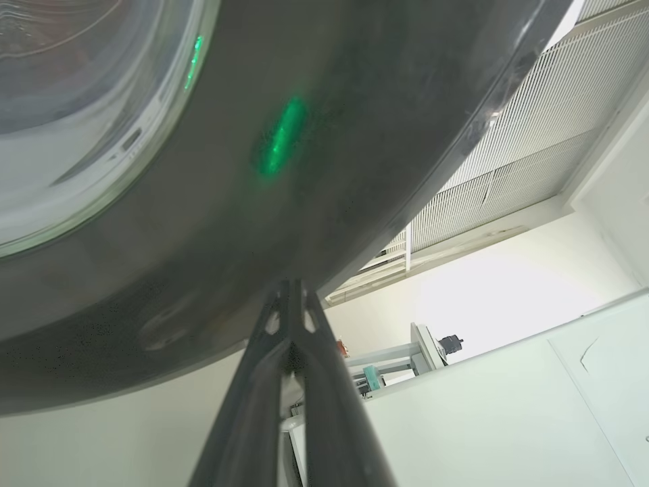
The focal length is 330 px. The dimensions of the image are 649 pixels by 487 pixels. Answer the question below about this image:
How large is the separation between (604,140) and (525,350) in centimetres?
162.8

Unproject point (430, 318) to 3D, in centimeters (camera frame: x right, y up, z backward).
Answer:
(68.2, -48.7, -221.3)

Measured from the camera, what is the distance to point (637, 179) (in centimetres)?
194.2

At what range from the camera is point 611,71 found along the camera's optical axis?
70.06 inches

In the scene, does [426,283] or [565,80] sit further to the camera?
[426,283]

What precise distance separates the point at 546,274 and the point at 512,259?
0.20 meters

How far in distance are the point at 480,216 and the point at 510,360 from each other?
1.53m

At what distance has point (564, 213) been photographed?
2422 mm

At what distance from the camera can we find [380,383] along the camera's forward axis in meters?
1.39

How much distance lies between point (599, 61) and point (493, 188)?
889mm

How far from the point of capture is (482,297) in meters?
2.19

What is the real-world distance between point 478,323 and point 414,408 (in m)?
1.06

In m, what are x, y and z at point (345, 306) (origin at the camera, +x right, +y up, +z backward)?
(0.150, -0.468, -2.479)

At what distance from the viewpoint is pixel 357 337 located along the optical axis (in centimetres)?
229.4

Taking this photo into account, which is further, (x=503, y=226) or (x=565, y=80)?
(x=503, y=226)

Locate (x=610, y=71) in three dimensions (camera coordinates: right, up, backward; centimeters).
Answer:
(150.1, 90.5, -177.8)

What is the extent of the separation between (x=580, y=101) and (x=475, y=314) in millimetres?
1353

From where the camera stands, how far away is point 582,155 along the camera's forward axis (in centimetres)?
229.4

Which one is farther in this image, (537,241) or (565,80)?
(537,241)

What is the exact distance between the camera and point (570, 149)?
2234mm

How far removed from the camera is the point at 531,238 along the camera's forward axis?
2337mm
